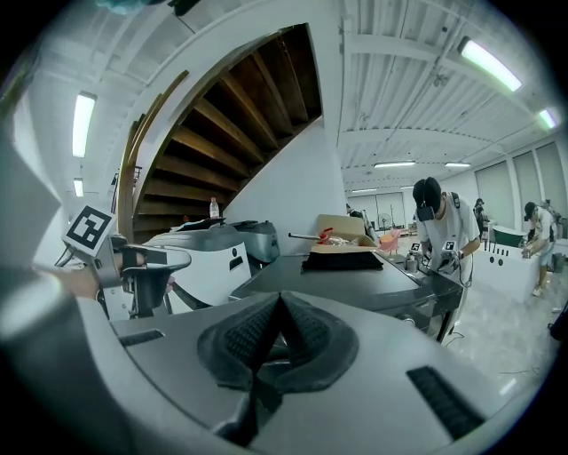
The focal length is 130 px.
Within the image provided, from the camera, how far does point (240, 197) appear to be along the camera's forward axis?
1.919 m

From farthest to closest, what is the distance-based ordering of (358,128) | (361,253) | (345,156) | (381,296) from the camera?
(345,156), (358,128), (361,253), (381,296)

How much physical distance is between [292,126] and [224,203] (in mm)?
1492

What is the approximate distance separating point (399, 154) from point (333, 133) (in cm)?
238.2

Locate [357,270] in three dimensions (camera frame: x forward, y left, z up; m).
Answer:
(0.479, -0.295, -0.181)

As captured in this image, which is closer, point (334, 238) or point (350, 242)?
point (334, 238)

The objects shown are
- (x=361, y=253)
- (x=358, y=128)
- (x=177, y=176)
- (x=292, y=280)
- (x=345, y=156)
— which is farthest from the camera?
(x=345, y=156)

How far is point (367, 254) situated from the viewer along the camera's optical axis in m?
0.621

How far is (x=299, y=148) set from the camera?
169.7 cm

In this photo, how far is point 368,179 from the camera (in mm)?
4132

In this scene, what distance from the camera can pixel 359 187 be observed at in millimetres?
4266

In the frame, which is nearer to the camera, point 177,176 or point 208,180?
point 177,176

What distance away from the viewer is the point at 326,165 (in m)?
1.684

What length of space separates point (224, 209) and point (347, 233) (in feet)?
5.783

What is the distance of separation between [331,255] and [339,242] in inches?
16.17

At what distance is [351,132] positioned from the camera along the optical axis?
203.6cm

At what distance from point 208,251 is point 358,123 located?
9.073 ft

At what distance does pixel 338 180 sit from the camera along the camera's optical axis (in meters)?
2.003

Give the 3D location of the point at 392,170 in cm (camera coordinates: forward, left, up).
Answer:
(344.4, -354.2, 177.4)

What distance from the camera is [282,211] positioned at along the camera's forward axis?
70.31 inches

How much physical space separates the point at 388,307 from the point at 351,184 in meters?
4.992

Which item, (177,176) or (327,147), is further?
(327,147)

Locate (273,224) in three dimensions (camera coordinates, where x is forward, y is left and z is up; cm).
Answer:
(181.8, 12.6, 1.0)
